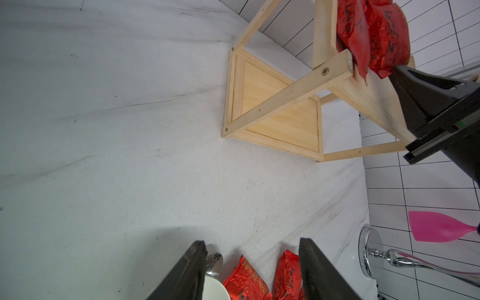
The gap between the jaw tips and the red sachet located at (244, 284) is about 235 millimeters.
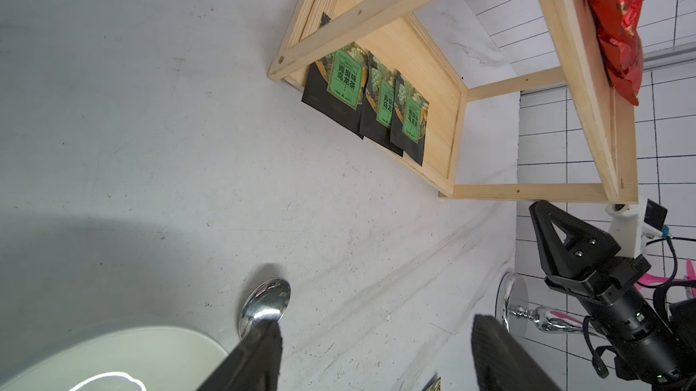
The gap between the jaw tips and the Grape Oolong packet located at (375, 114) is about 249 millimeters.
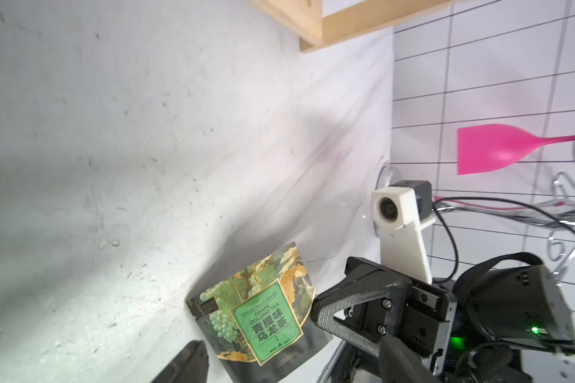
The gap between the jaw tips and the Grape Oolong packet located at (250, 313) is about 60 millimeters.
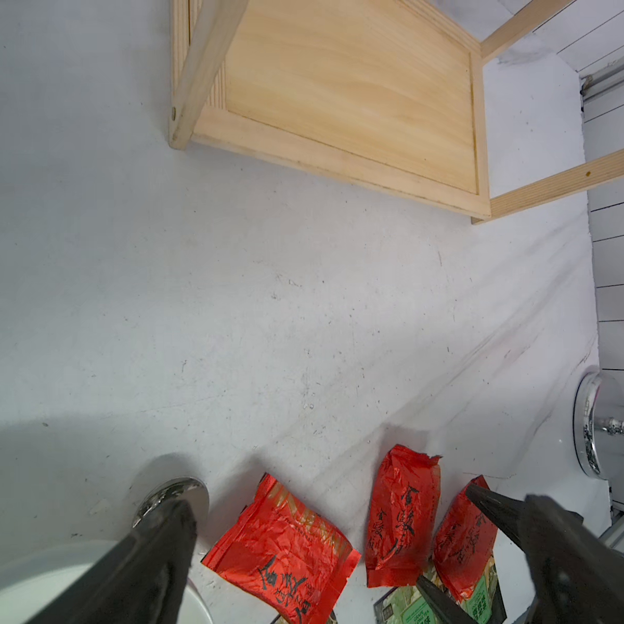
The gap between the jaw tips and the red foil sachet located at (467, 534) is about 275 millimeters.
